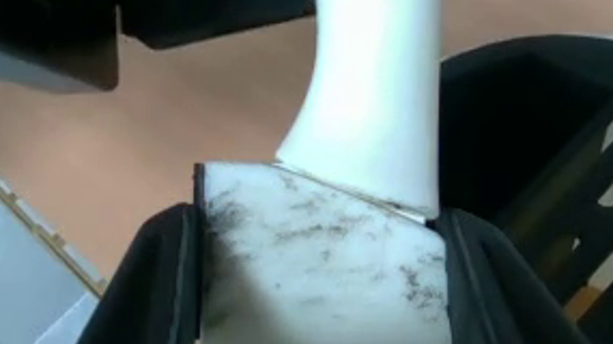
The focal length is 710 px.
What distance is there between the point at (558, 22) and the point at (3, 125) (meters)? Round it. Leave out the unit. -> 0.50
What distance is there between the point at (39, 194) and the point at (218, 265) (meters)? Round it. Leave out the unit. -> 0.52
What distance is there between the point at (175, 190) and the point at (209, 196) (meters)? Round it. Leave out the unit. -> 0.46
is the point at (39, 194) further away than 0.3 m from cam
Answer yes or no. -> yes
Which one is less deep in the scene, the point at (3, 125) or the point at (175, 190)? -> point at (175, 190)
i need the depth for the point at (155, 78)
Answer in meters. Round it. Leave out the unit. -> 0.66
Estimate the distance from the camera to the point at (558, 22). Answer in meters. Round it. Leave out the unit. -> 0.60
